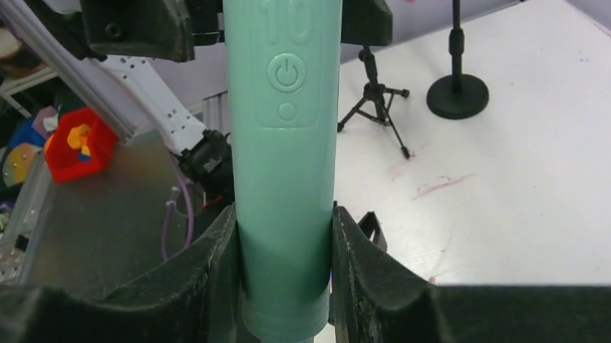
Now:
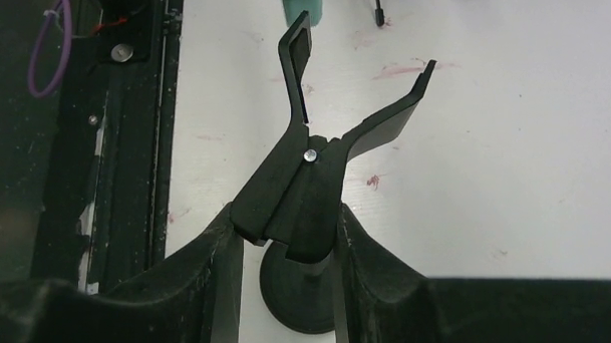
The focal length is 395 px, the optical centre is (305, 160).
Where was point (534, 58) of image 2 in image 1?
[537, 154]
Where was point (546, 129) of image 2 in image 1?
[564, 209]
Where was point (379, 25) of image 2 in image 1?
[407, 158]
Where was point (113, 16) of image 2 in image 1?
[213, 196]
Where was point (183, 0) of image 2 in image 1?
hidden
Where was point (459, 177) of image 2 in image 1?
[500, 264]
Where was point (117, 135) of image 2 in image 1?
hidden
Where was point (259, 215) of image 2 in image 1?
moved
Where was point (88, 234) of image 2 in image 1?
out of view
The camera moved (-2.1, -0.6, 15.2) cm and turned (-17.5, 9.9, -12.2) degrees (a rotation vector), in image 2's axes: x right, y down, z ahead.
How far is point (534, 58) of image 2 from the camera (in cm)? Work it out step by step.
Same point in image 1: (537, 154)
Lens distortion: small
With the camera's turn undone = (537, 154) rotated by (17.5, -9.9, 12.2) degrees = (468, 76)
Parallax in x = 468 - 534 = -66 px
Pixels from centre = 468 - 305 = 163 px
Depth = (focal length · move right - pixels from centre · move ahead) / parallax = (395 · (-2.1) - 163 · 15.2) / (-66) = (-829.5 - 2477.6) / (-66) = -3307.1 / (-66) = 50.1 cm
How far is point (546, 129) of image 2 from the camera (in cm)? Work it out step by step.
Same point in image 1: (564, 209)
Lens distortion: small
With the camera's turn undone = (564, 209) rotated by (17.5, -9.9, 12.2) degrees = (472, 131)
Parallax in x = 472 - 546 = -74 px
Pixels from centre = 472 - 305 = 167 px
Depth = (focal length · move right - pixels from centre · move ahead) / parallax = (395 · (-2.1) - 167 · 15.2) / (-74) = (-829.5 - 2538.4) / (-74) = -3367.9 / (-74) = 45.5 cm
